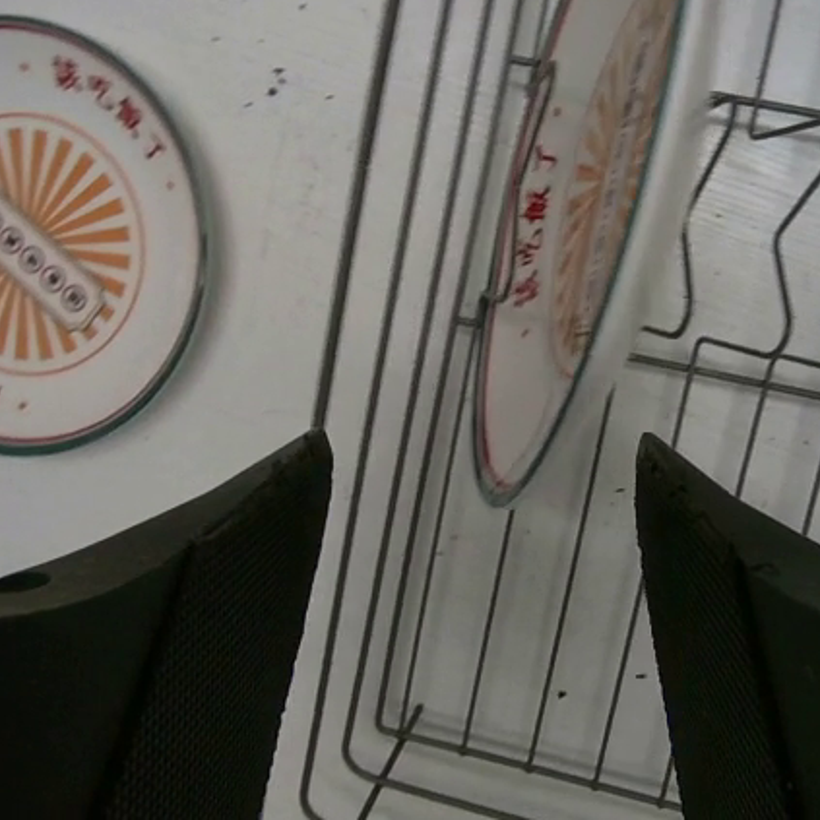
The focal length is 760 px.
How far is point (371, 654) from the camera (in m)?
0.37
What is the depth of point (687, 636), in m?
0.10
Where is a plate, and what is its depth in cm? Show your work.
Pixel: (49, 233)
Edge pixels: (48, 24), (48, 450)
Size in pixels = 450 - 24 = 426 px
Physical size ≈ 19.6 cm
Depth = focal length * physical size / size in pixels = 760 * 19.6 / 426 = 35.0 cm
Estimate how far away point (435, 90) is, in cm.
33.7
